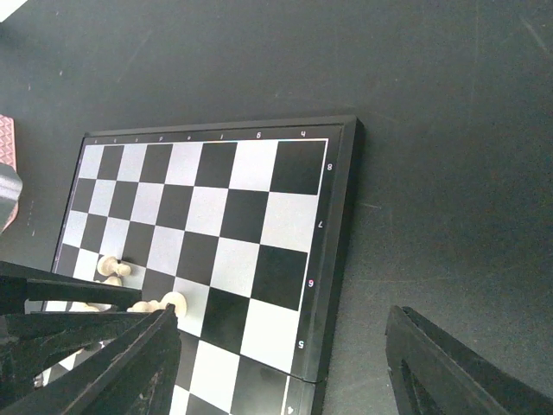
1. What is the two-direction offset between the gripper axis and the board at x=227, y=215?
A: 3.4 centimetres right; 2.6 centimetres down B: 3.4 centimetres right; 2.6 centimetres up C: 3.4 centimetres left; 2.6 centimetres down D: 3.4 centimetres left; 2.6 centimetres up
C
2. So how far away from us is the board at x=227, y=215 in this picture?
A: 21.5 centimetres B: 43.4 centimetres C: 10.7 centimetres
A
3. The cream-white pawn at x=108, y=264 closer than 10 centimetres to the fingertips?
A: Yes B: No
B
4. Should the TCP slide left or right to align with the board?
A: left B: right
A
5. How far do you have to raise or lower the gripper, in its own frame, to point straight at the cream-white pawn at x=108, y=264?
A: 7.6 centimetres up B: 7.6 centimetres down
B
